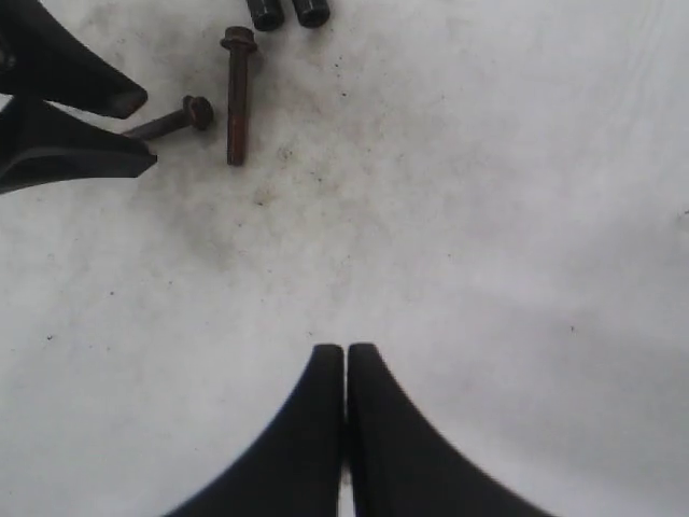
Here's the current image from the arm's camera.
(1) Give me the range from the camera to the spot at <656, 41>. Roughly is fine.
Solution: roughly 26 cm
(2) Distance from camera to the spot at <665, 445>: does it exceed 50 cm? (Y/N)
Solution: N
(3) What's the distance from my viewpoint to the spot at <657, 21>? Roughly is fine.
Solution: roughly 26 cm
(4) Work out how far the spot at <29, 167> is from the camera's viewpoint. Roughly is fine.
Solution: roughly 22 cm
(5) What depth would a depth sensor at the camera report for the spot at <629, 338>? Roughly is fine.
Solution: roughly 25 cm
